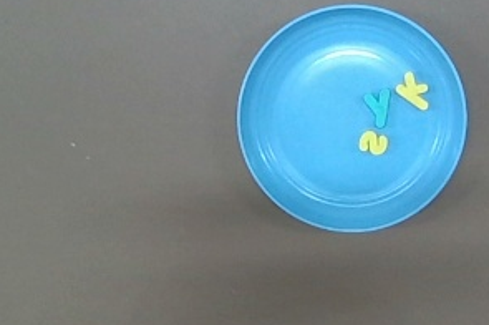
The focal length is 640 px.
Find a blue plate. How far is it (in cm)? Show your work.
Location: (342, 146)
Edge pixels: (237, 118), (466, 118)
Apparent size = 466 - 237 = 229 px
Real size: about 19.7 cm
Depth = focal length * real size / apparent size = 640 * 19.7 / 229 = 55.1 cm
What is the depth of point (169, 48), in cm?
57.7
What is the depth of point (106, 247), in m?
0.608
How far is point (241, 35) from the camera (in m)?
0.573
